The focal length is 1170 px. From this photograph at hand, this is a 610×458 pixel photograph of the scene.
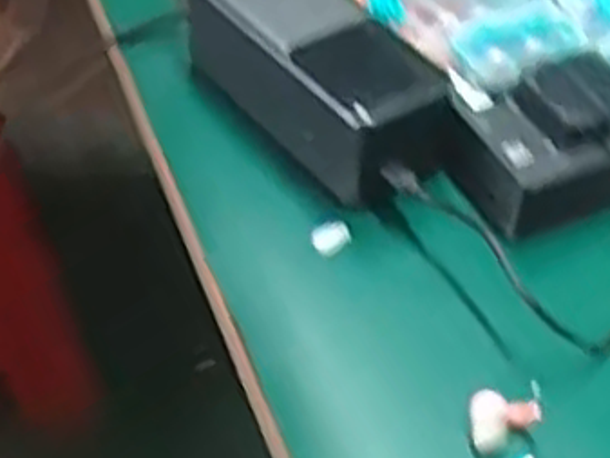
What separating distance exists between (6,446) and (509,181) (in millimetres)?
872

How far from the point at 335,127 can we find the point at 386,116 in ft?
0.068

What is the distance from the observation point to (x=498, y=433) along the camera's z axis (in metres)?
0.400

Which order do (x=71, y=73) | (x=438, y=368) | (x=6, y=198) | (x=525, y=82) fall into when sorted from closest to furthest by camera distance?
(x=438, y=368), (x=525, y=82), (x=71, y=73), (x=6, y=198)

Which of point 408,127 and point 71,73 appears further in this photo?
point 71,73

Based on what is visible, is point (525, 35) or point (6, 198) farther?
point (6, 198)

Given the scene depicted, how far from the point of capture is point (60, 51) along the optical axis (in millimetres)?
886

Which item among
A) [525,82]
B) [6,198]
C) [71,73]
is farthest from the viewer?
[6,198]

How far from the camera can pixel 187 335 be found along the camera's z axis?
117.2 cm

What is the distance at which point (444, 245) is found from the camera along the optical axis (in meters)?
0.463

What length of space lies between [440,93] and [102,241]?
0.686m

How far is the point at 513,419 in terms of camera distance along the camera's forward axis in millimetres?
403

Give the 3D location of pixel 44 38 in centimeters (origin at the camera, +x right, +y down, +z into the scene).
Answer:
(-19.3, -14.1, 86.7)

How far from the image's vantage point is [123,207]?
108.7 cm

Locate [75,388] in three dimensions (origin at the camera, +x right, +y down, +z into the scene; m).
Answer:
(-0.233, 0.161, 1.190)

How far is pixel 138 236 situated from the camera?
1107 mm

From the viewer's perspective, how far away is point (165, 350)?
1180 mm

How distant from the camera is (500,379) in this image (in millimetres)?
425

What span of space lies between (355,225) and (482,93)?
7.9 centimetres

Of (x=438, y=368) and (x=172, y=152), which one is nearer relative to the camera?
(x=438, y=368)

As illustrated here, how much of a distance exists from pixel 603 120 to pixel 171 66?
0.195m

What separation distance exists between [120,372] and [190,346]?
0.257 ft

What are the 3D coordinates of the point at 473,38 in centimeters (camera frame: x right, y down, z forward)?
(7.1, -8.0, 49.1)
